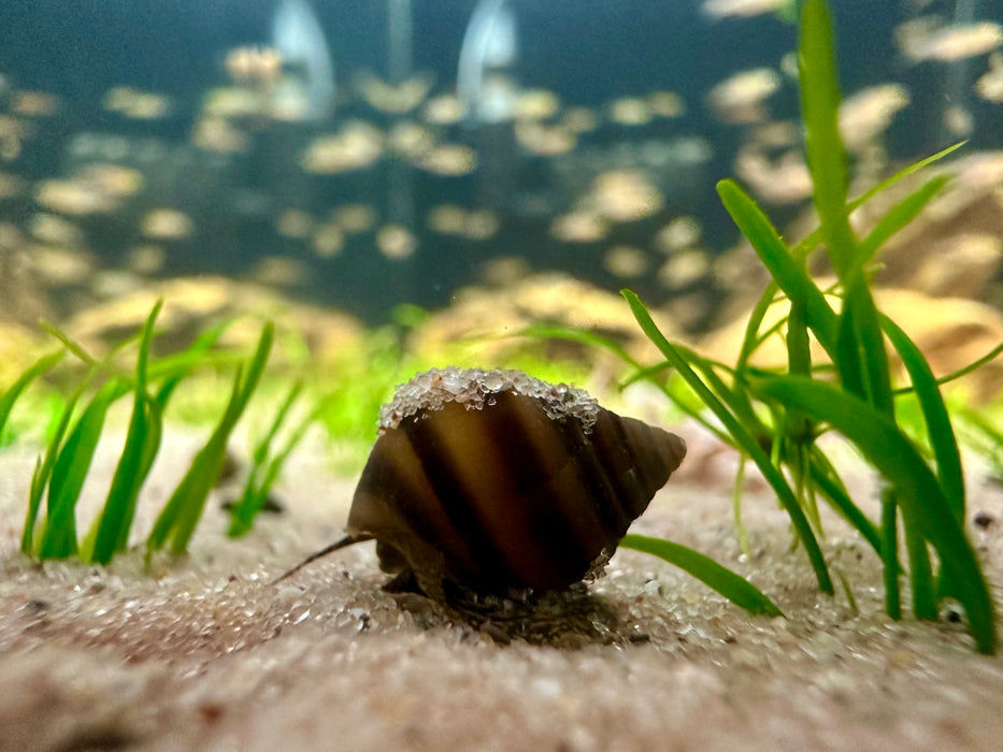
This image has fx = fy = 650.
Q1. Hey, how wide's the snail shell at <503, 480> (cm)? Format: JSON
A1. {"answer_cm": 2.0}

Q2. How long is the snail shell at <503, 480> at its longest point (cm)? Format: JSON
A2. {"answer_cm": 2.9}

Q3. Along the viewing direction, how far away is the green leaf blade at <904, 483> (cm)? Format: JSON
A3. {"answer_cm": 5.1}

Q4. Tell me the distance from the viewpoint to the grass-like plant blade at <739, 438>. I need it in cm. Format: JSON
A4. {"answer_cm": 6.2}

